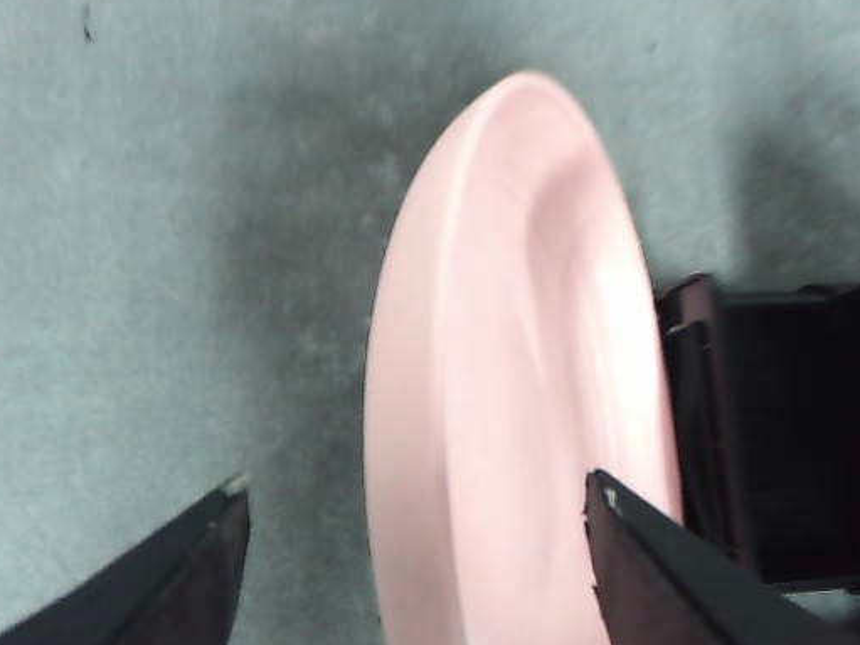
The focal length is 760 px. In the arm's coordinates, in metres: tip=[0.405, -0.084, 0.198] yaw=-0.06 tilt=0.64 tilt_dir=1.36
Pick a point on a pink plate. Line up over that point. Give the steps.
Pink plate: pixel (517, 373)
Spot straight below the gripper: (415, 501)
Offset right in the image ≈ 0.042 m
Offset up in the image ≈ 0.043 m
Image right, in the arm's axes = (cos(yaw), sin(yaw)) = (cos(-0.06), sin(-0.06)) = (0.998, -0.060)
Image up, in the arm's axes = (-sin(yaw), cos(yaw)) = (0.060, 0.998)
Move = offset right × image right + offset up × image up = 0.042 × (0.998, -0.060) + 0.043 × (0.060, 0.998) = (0.044, 0.040) m
Target = tip + move = (0.405, -0.084) + (0.044, 0.040) = (0.449, -0.044) m
Distance to move = √(0.044² + 0.040²) = 0.059 m
Lined up before the move (within 0.02 m)? 0.059 ≥ 0.02, so no
